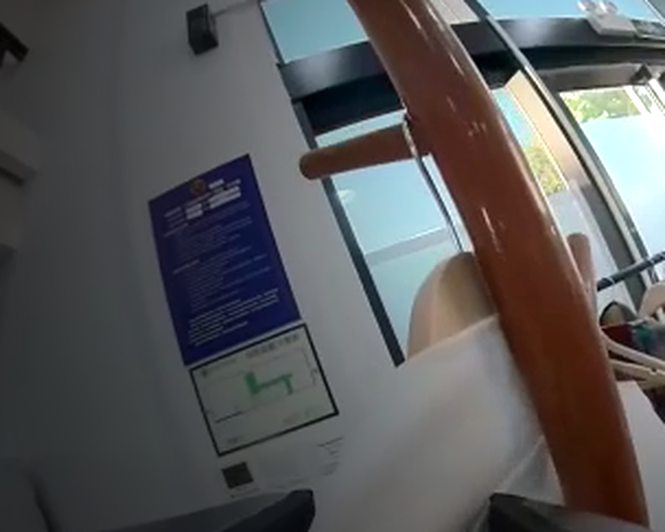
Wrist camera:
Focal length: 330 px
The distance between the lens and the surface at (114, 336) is 79.3 cm.
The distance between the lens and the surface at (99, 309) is 82.4 cm.
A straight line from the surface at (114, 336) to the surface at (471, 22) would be 172.0 cm long.
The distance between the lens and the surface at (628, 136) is 112.4 cm.
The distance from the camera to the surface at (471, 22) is 123.5 cm.
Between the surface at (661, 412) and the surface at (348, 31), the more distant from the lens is the surface at (348, 31).
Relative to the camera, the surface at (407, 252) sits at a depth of 109.8 cm.
